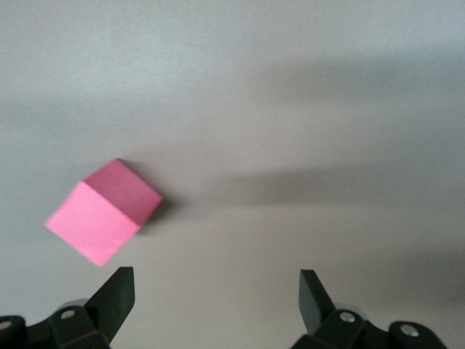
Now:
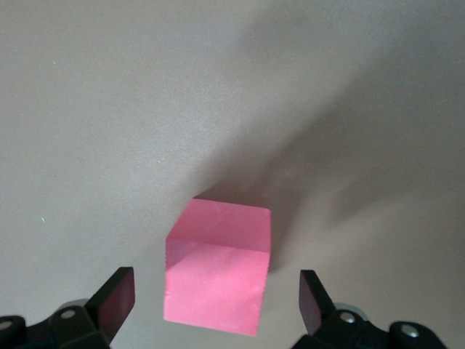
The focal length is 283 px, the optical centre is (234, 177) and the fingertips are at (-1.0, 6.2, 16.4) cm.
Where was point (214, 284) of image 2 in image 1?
[94, 223]
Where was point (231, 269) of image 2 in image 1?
[110, 220]
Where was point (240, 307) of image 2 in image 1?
[100, 245]
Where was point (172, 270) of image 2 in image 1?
[72, 200]
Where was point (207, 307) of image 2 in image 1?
[81, 233]
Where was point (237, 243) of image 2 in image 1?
[124, 208]
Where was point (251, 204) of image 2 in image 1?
[152, 187]
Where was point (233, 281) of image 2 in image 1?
[106, 227]
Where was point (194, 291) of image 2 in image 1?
[78, 220]
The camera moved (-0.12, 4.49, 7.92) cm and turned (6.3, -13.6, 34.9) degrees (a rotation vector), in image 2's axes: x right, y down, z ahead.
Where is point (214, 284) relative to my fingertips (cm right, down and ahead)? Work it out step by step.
Match in image 1: (94, 223)
Lens distortion: small
Corrected for the turn = (94, 223) rotated by (-6.3, 13.6, -34.9) degrees = (220, 301)
Parallax in y = 301 - 284 = 17 px
Pixels from centre = 301 - 177 = 124 px
Depth = (focal length * move down - pixels from centre * move ahead) / parallax = (283 * 4.49 - 124 * 7.92) / 17 = (1270.67 - 982.08) / 17 = 288.59 / 17 = 17.0 cm
Right of the camera = (x - centre x) * depth / focal length = (214 - 234) * 17.0 / 283 = -1.2 cm
Down from the camera = (y - centre y) * depth / focal length = (284 - 177) * 17.0 / 283 = 6.4 cm
Offset = (right, down, depth) - fingertips = (-1.2, 6.4, 17.0) - (-1.0, 6.2, 16.4) = (-0.2, 0.2, 0.6) cm
Would the fingertips close on that exact spot? yes
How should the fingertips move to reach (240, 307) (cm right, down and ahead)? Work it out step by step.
Match in image 1: (100, 245)
Lens distortion: small
Corrected for the turn = (100, 245) rotated by (-6.3, 13.6, -34.9) degrees = (237, 317)
Parallax in y = 317 - 307 = 10 px
Pixels from centre = 317 - 177 = 140 px
Depth = (focal length * move down - pixels from centre * move ahead) / parallax = (283 * 4.49 - 140 * 7.92) / 10 = (1270.67 - 1108.8) / 10 = 161.87 / 10 = 16.2 cm
Right of the camera = (x - centre x) * depth / focal length = (240 - 234) * 16.2 / 283 = 0.3 cm
Down from the camera = (y - centre y) * depth / focal length = (307 - 177) * 16.2 / 283 = 7.4 cm
Offset = (right, down, depth) - fingertips = (0.3, 7.4, 16.2) - (-1.0, 6.2, 16.4) = (1.3, 1.2, -0.2) cm
Would the fingertips close on that exact spot? maybe
